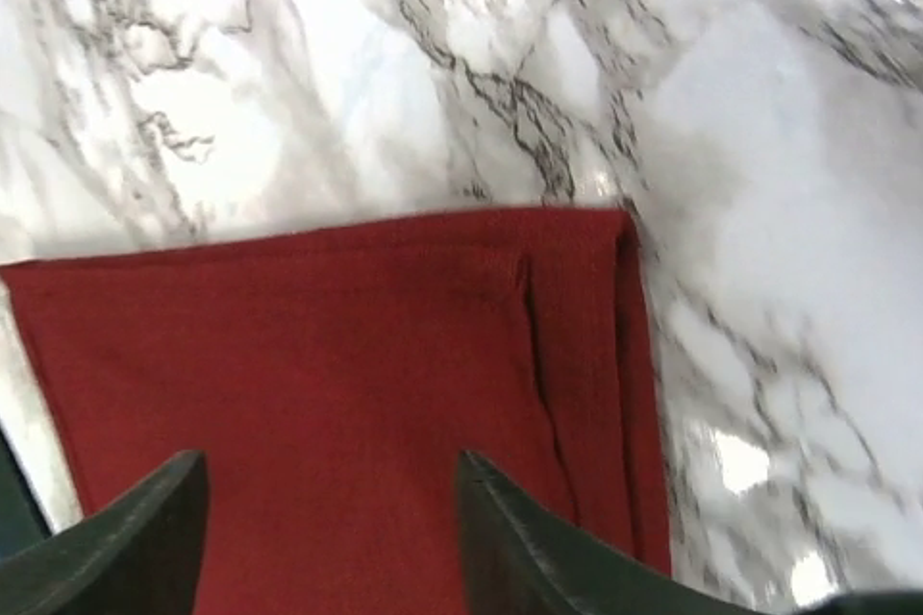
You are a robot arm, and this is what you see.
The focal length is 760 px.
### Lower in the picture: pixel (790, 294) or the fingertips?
the fingertips

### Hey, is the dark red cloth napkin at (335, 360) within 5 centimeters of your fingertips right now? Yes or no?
no

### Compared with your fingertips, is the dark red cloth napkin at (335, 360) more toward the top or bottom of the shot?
top

